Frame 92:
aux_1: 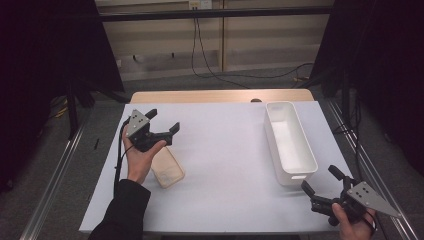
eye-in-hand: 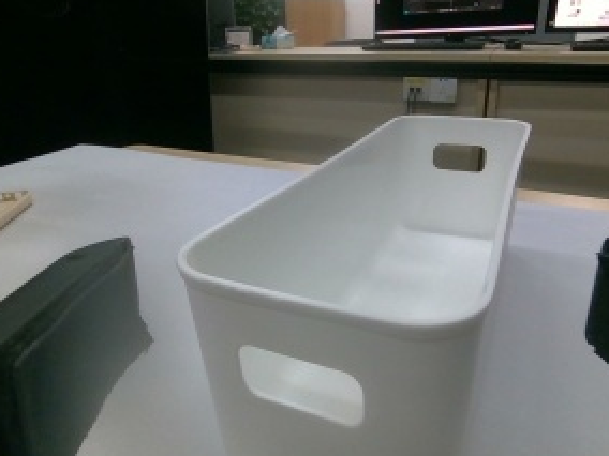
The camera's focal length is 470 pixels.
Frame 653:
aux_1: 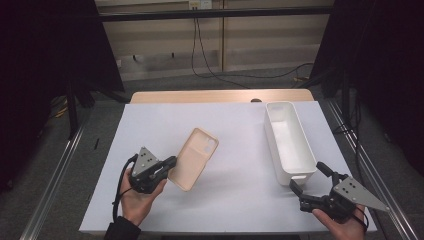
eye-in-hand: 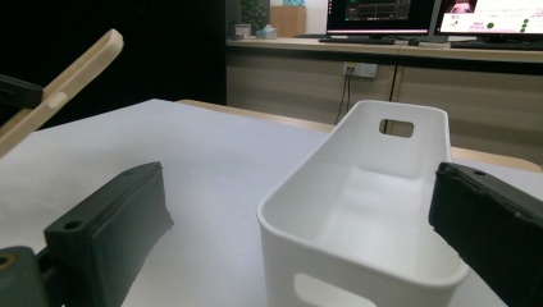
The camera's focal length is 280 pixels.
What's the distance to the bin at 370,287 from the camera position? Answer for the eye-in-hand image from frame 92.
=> about 31.2 centimeters
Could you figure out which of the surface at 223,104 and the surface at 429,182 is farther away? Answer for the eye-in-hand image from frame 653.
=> the surface at 223,104
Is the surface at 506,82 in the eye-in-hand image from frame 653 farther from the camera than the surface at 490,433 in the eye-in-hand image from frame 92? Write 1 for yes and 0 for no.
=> 1
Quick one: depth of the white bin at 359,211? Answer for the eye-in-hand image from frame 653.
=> about 30.3 centimeters
